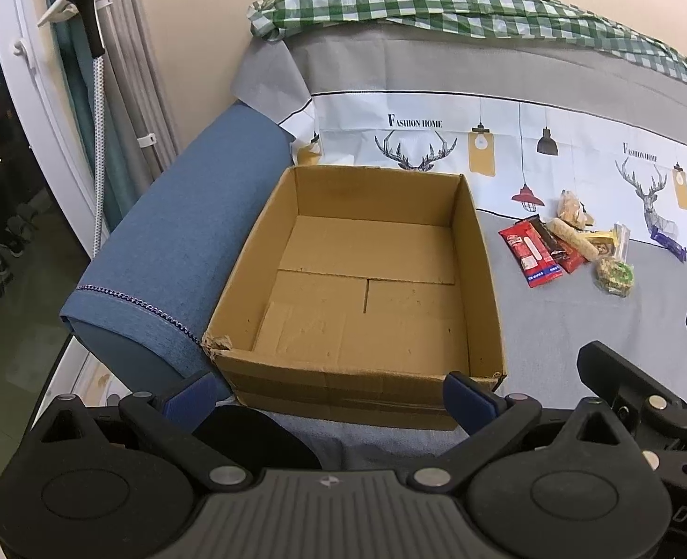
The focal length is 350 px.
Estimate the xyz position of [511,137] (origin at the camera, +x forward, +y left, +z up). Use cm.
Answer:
(68.7, -38.8, 32.6)

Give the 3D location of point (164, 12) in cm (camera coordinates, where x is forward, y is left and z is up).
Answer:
(70.8, 52.5, 80.7)

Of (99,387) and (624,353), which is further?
(99,387)

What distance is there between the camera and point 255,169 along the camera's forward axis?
54.3cm

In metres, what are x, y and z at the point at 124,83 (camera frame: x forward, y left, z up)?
(0.635, 0.537, 0.493)

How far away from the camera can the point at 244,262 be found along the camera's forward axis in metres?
0.40

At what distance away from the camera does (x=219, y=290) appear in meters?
0.39

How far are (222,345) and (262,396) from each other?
9.6 cm

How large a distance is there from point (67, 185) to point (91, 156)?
0.21 metres

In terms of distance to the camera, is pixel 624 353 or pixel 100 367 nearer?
pixel 624 353

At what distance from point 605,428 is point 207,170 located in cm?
54.8

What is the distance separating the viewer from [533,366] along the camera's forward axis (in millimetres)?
414

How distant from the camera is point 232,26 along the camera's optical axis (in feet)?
2.47

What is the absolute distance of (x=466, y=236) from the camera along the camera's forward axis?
460mm

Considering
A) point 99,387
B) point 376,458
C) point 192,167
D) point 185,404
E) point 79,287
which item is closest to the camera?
point 185,404

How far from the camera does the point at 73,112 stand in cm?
64.4

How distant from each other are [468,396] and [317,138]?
702 mm

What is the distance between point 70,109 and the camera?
68.2cm

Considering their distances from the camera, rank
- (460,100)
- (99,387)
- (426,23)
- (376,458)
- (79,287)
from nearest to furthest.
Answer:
(79,287) < (376,458) < (426,23) < (460,100) < (99,387)

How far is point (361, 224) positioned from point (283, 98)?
0.34m

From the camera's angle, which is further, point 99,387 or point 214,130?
point 99,387

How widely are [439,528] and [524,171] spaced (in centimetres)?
80.6

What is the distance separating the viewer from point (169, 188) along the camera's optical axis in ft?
1.47
